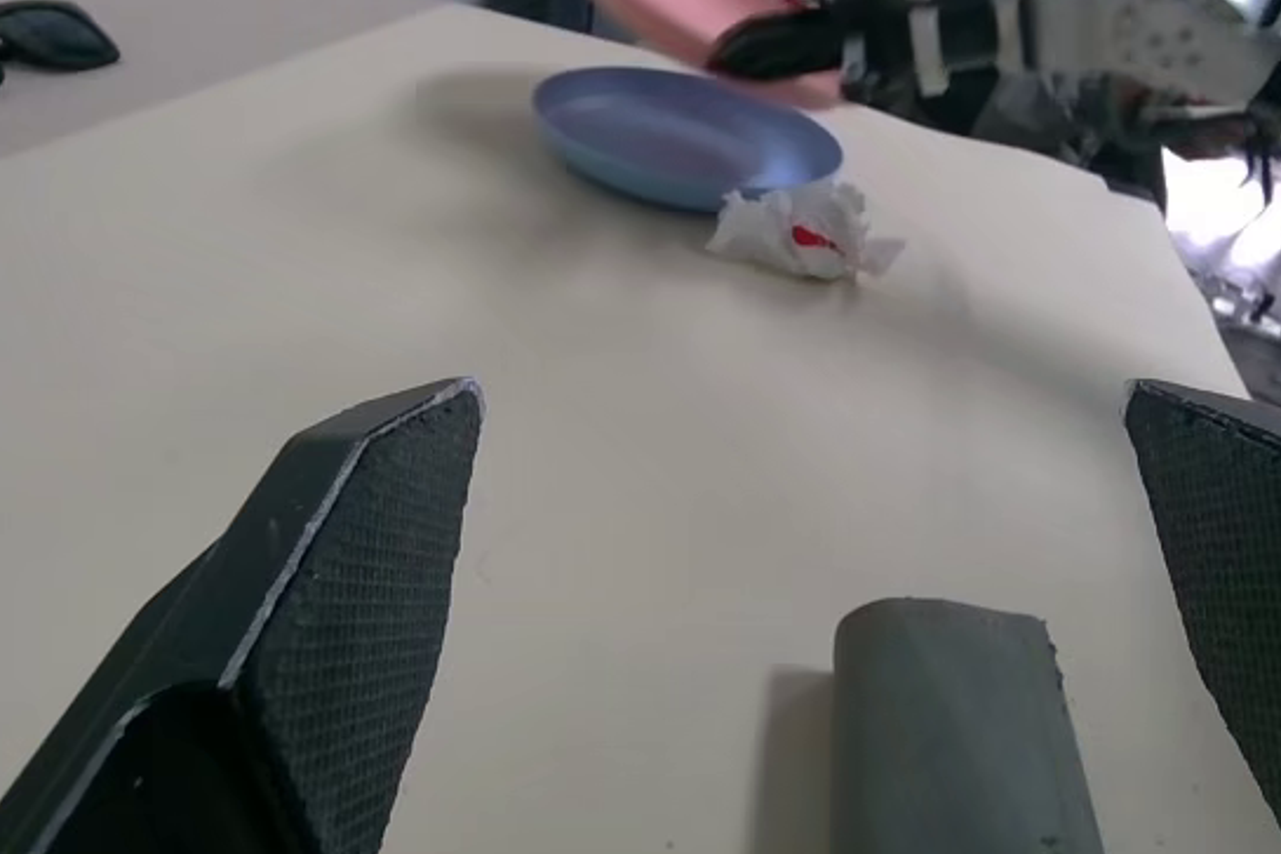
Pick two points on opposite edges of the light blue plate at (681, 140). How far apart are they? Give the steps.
True size: about 18.2 cm
Edges: (536, 112), (833, 171)
Apparent size = sqrt((833 - 536)^2 + (171 - 112)^2) = 303 px
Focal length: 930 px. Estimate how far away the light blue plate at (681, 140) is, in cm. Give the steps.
Distance from the camera = focal length * true size / apparent size = 930 * 18.2 / 303 = 55.9 cm
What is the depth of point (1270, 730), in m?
0.07
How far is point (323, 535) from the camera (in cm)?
6.6
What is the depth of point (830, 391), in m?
0.39
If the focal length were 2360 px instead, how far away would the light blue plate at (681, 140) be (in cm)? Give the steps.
Distance from the camera = focal length * true size / apparent size = 2360 * 18.2 / 303 = 141.8 cm
